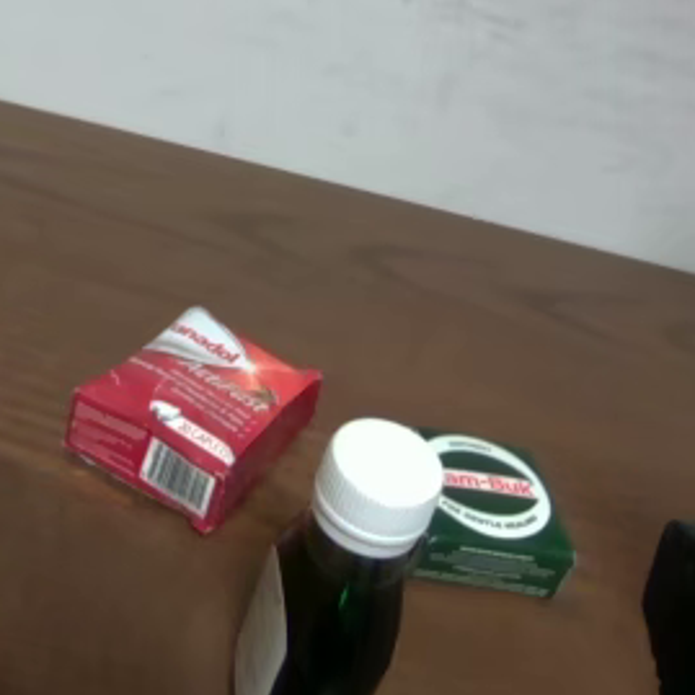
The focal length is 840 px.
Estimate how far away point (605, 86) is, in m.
0.56
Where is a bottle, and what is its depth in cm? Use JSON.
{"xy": [324, 608], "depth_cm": 21.4}
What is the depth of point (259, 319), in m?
0.45
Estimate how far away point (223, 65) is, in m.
0.59
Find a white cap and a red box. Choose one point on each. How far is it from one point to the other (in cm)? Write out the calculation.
White cap: at (383, 468), depth ≈ 20.4 cm
Red box: at (187, 417), depth ≈ 31.8 cm
Gap in the image plane ≈ 5.4 cm
Depth gap = 31.8 - 20.4 = 11.4 cm
Distance = √(gap in the image plane² + depth gap²) = √(5.4² + 11.4²) = 12.6 cm
